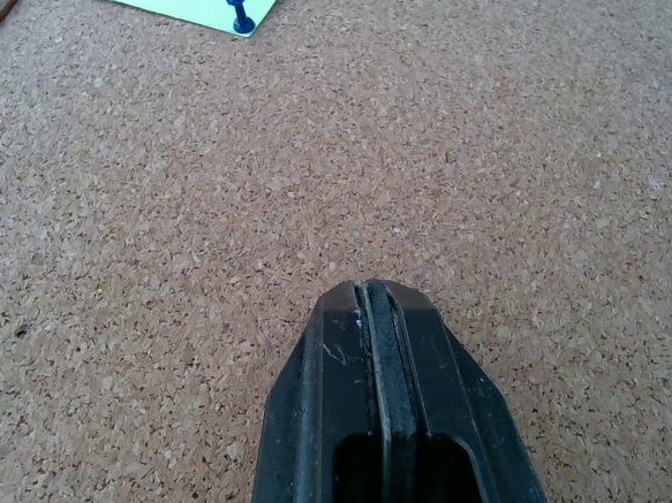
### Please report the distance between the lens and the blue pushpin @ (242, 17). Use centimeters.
16.3cm.

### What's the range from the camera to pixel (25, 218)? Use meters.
0.119m.

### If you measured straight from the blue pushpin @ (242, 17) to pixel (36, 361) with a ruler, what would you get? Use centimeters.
13.1cm.

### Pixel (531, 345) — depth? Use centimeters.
10.4cm.

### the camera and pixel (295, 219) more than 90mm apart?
Yes.

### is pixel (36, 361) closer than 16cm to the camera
Yes.

